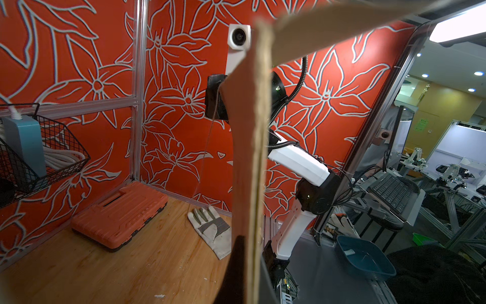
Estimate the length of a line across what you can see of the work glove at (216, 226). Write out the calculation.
Physical span ≈ 12.2 cm
Edges: (202, 238), (224, 220)
Span in the image = √((224 - 202)² + (238 - 220)²) = 28 px
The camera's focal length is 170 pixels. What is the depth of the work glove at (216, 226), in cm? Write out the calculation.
Depth = focal length · physical span / span in the image = 170 · 12.2 / 28 = 74.1 cm
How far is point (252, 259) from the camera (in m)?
0.074
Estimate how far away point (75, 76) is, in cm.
53.1
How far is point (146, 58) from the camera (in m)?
0.751
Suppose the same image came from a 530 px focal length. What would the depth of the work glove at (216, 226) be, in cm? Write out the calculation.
Depth = focal length · physical span / span in the image = 530 · 12.2 / 28 = 230.9 cm
